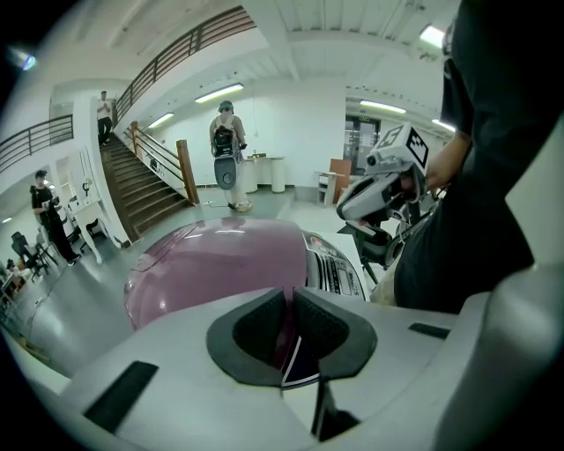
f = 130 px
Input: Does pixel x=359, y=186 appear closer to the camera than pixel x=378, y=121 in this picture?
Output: Yes.
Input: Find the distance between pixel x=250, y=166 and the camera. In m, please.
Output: 2.68
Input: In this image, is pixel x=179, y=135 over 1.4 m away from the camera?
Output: Yes.
